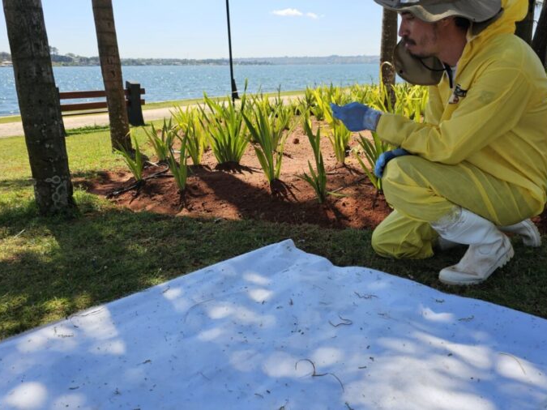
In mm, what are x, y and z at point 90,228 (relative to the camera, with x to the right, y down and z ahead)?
(-1065, 140, 2785)

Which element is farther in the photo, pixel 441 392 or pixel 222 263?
pixel 222 263

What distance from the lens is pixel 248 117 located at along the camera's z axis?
148 inches

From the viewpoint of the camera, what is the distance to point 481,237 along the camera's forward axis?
6.22ft

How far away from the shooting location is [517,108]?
1.68m

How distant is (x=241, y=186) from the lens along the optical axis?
10.8ft

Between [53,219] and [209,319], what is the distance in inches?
65.9

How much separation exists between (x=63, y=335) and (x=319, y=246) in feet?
3.99

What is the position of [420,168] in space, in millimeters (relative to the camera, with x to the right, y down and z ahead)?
(610, -150, 1924)

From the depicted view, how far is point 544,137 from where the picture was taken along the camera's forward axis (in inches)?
72.0

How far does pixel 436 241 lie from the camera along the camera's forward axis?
7.44 feet

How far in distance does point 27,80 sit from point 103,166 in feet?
6.34

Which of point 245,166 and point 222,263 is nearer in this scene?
point 222,263

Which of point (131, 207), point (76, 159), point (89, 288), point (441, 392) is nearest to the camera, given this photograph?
point (441, 392)

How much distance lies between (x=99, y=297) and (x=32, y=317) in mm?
252

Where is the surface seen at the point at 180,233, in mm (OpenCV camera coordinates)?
(-523, 162, 2670)

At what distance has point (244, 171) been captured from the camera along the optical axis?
375 cm

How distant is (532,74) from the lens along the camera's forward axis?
65.2 inches

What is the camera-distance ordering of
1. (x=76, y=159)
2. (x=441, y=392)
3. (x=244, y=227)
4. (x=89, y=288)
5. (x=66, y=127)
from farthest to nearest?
(x=66, y=127), (x=76, y=159), (x=244, y=227), (x=89, y=288), (x=441, y=392)

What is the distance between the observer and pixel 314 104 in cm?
594

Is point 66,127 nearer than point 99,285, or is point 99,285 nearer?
point 99,285

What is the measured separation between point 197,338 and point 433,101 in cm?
150

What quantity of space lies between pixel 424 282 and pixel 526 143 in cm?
70
